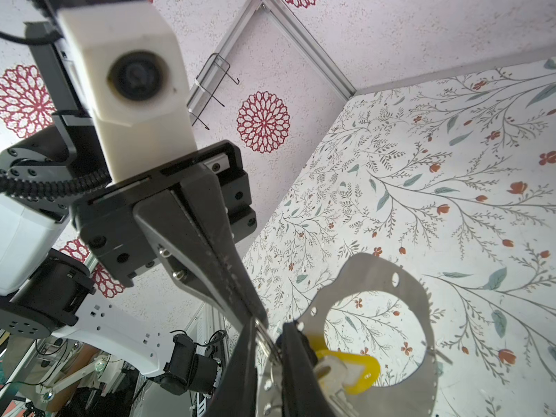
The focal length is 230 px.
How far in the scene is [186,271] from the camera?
0.134m

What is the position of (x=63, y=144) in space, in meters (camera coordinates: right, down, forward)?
(-0.168, -0.047, 0.174)

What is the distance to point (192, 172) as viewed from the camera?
5.04 inches

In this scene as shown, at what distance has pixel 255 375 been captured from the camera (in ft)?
0.235

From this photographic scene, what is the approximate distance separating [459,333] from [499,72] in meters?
0.364

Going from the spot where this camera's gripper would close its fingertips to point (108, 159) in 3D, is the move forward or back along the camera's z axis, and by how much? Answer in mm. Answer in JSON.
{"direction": "forward", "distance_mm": 22}

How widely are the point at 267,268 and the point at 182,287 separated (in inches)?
18.88

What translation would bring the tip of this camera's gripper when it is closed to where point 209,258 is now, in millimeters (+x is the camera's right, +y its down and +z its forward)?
(-27, -27, 12)

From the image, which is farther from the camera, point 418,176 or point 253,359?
point 418,176

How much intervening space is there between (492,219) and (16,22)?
935 mm

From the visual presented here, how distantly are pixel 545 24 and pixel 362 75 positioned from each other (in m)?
0.379

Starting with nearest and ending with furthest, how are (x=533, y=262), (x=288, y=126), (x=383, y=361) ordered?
(x=533, y=262) → (x=383, y=361) → (x=288, y=126)

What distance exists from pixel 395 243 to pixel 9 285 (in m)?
0.501

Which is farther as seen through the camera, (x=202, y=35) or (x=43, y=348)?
(x=43, y=348)

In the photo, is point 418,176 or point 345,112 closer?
point 418,176

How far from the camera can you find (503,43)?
379mm

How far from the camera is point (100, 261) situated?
125mm

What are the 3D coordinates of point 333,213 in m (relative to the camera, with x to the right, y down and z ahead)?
(0.118, 0.010, 0.505)

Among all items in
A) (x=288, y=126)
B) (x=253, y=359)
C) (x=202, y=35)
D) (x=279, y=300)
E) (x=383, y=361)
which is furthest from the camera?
(x=288, y=126)

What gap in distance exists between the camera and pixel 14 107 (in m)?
0.519

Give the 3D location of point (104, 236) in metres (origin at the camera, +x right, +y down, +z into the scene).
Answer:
(-0.090, 0.014, 0.117)

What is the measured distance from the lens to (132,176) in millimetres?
130

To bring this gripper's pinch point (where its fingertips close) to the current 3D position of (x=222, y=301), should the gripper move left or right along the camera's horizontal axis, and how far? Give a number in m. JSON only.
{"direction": "left", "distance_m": 0.020}

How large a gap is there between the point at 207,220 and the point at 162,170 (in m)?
0.046

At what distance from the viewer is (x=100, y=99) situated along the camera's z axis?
0.084 m

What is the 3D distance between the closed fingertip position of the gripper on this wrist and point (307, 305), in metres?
0.364

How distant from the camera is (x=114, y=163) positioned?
120 millimetres
